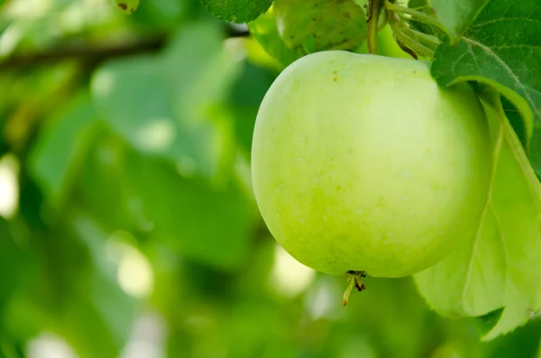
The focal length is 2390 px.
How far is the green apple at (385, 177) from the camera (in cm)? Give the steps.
Edges: (251, 162), (492, 162)
True size ≈ 6.3 cm
Size in pixels = 492 - 251 = 241 px
Depth = focal length × true size / size in pixels = 2390 × 6.3 / 241 = 62.5 cm
